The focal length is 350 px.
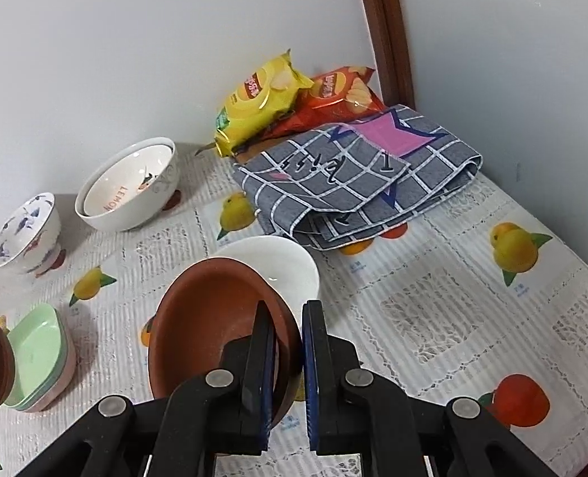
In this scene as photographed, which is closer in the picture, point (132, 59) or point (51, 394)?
point (51, 394)

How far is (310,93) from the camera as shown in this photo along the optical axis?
1.684 feet

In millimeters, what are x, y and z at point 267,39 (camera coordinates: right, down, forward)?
(-48, -358, 549)

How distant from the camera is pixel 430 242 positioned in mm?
349

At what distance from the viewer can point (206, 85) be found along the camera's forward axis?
0.566 m

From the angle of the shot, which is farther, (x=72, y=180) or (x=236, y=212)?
(x=72, y=180)

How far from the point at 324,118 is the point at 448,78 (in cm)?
25.0

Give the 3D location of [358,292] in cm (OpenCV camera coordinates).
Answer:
(6.4, 5.4, 33.7)

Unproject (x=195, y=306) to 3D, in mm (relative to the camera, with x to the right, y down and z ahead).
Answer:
(-39, 27, 132)

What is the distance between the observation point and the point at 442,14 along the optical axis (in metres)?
0.439

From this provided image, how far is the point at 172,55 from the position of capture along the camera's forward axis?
510 millimetres

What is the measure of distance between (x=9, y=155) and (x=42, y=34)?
0.787 ft

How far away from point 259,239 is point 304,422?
0.574ft

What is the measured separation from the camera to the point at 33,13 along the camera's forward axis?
35.4cm

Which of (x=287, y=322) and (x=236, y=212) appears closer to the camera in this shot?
(x=287, y=322)

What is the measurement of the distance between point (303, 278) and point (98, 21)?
523mm

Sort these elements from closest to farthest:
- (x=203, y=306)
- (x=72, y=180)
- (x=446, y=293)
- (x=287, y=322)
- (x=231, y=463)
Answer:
(x=287, y=322)
(x=203, y=306)
(x=231, y=463)
(x=446, y=293)
(x=72, y=180)

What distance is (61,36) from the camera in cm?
40.6

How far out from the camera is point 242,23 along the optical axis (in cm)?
51.7

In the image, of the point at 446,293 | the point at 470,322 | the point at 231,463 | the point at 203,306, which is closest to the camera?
the point at 203,306

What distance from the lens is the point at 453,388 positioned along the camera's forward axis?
247 mm

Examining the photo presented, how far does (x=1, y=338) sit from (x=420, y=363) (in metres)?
0.315

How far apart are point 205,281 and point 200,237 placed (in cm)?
33.7
